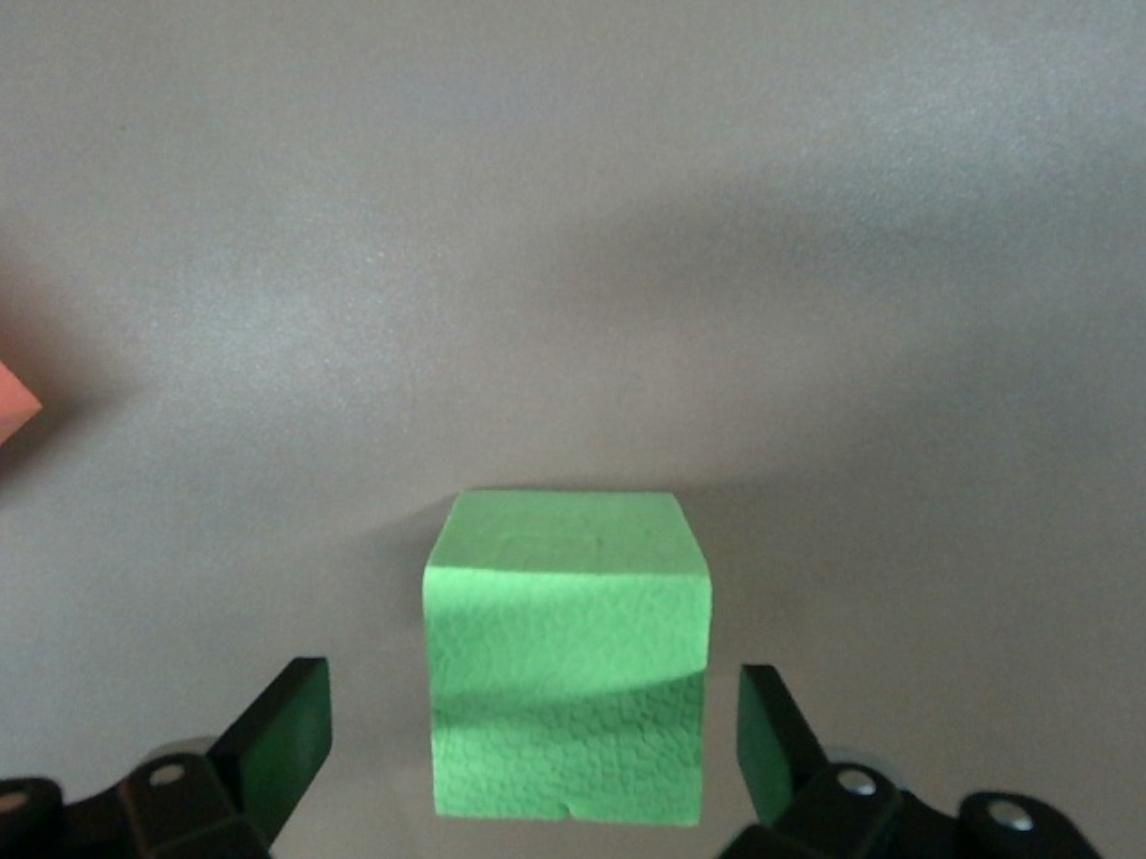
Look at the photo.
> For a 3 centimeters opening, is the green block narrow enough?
no
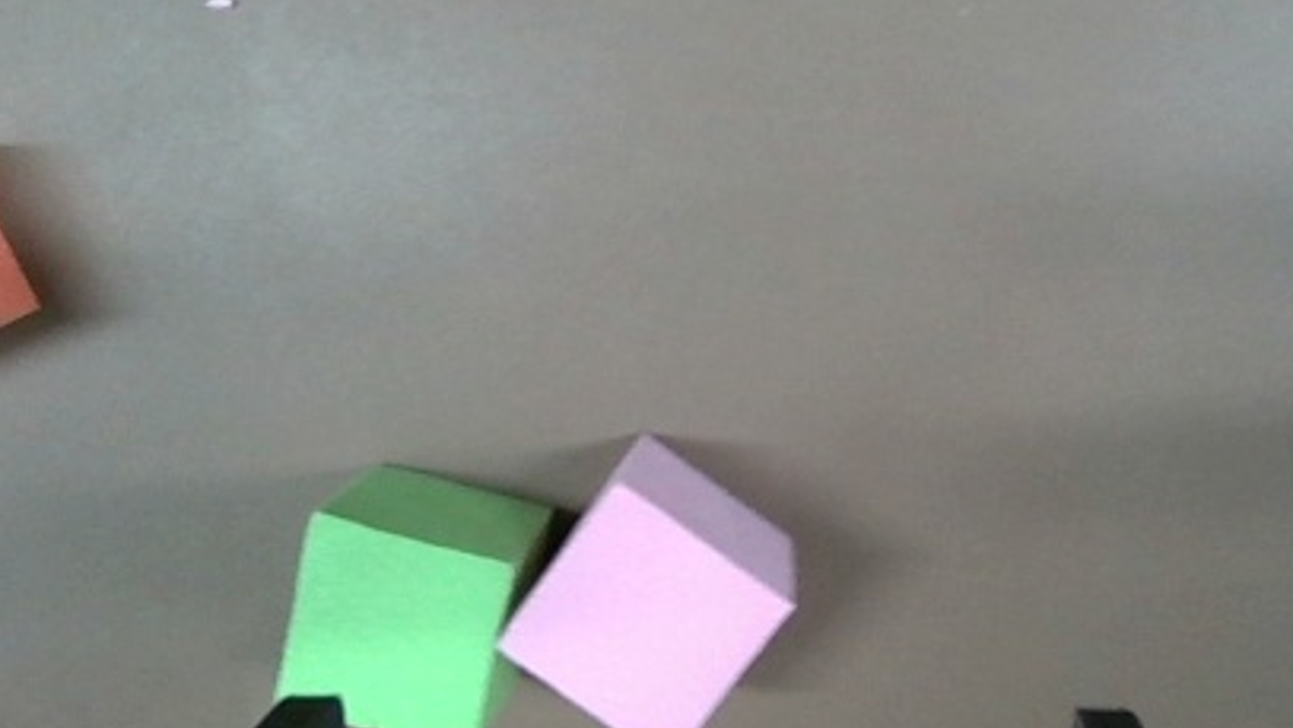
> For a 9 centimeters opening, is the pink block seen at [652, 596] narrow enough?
yes
